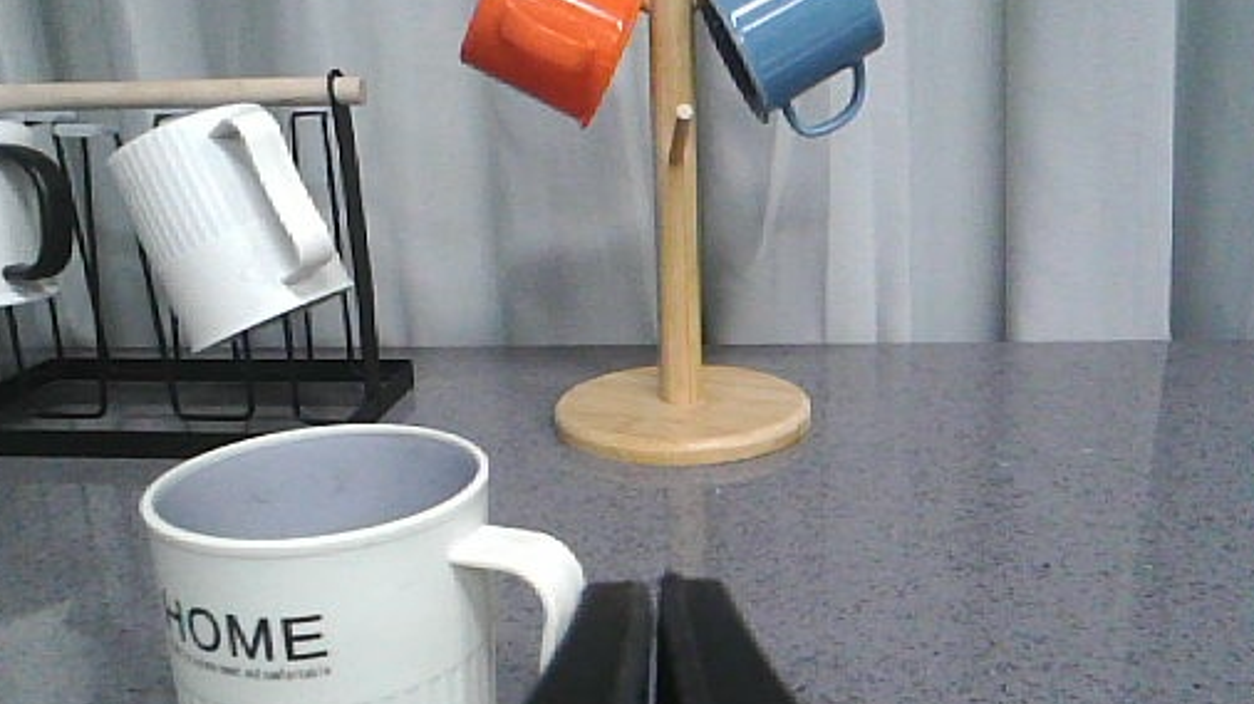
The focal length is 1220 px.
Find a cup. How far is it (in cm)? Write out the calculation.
Pixel: (229, 229)
Endpoints: (181, 118), (270, 317)
Span in pixels = √((270 - 181)² + (317 - 118)²) = 218 px
Real span ≈ 9.5 cm
Distance from the camera = focal length · real span / span in pixels = 1220 · 9.5 / 218 = 53.2 cm
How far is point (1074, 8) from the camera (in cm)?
68.6
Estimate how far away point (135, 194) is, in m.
0.56
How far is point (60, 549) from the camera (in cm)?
49.8
